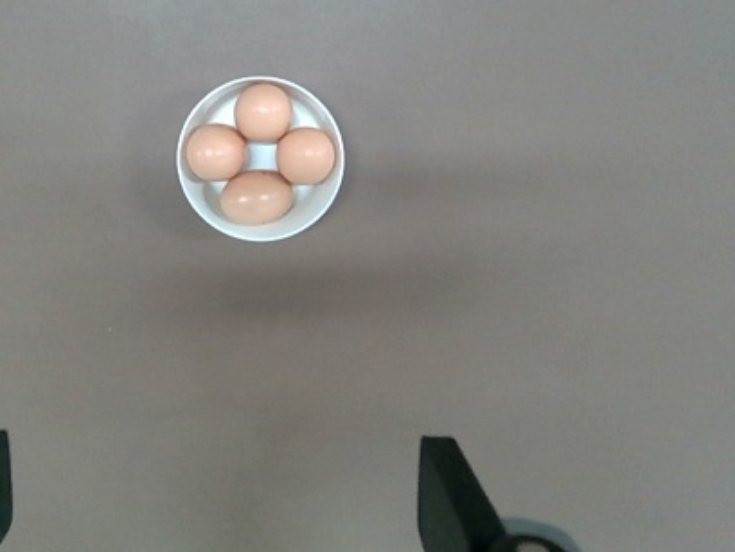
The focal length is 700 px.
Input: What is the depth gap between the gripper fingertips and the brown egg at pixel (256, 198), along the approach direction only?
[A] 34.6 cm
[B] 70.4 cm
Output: A
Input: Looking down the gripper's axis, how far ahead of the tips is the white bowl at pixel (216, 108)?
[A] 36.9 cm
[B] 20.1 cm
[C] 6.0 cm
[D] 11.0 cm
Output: A
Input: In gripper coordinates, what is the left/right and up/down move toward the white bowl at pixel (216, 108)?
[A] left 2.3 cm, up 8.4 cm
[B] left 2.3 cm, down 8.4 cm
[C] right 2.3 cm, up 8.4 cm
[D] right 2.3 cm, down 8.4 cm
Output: A
